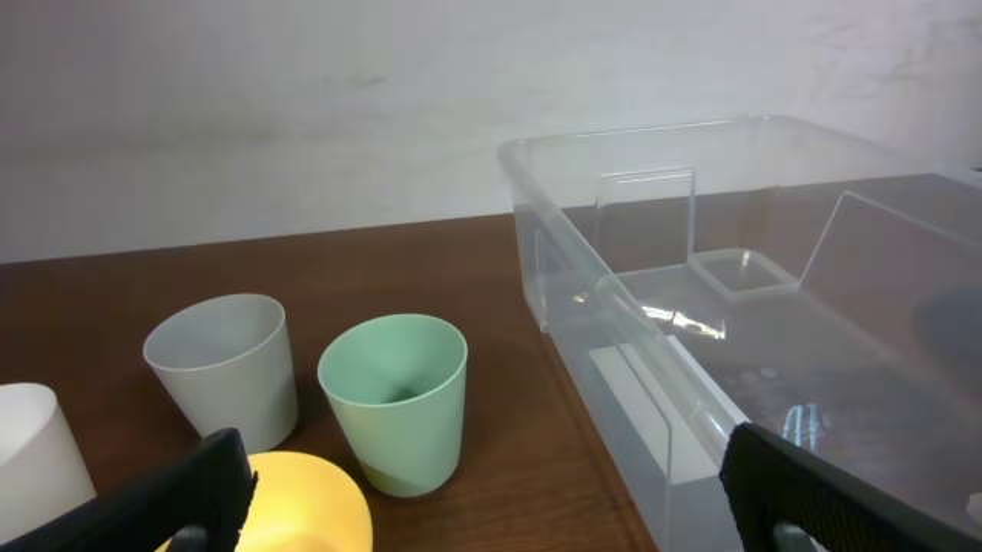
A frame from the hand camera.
Question: how far left right up down to get on the yellow bowl seen at column 309, row 511
(Unit: centimetres)
Answer: left 9.5 cm, down 15.1 cm

Question: Distance of the yellow bowl seen at column 309, row 511 from the lens? (Unit: centimetres)
Answer: 25.9 cm

Question: How far must the fingertips go to be at the mint cup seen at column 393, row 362? (Unit: centimetres)
Answer: 22.1 cm

